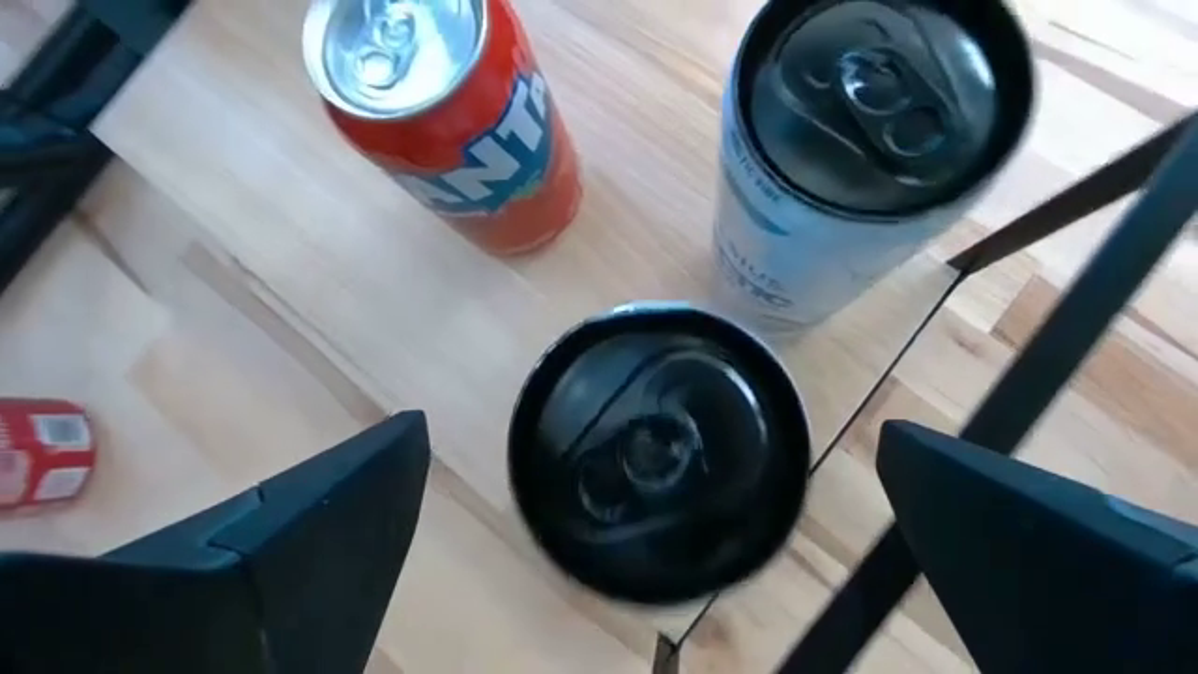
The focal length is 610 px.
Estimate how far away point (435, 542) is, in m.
0.323
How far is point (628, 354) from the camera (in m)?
0.119
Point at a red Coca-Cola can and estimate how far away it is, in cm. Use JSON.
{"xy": [47, 440], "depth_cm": 32.4}
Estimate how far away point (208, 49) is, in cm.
33.4
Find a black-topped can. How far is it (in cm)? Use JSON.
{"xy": [659, 442], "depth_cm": 11.3}
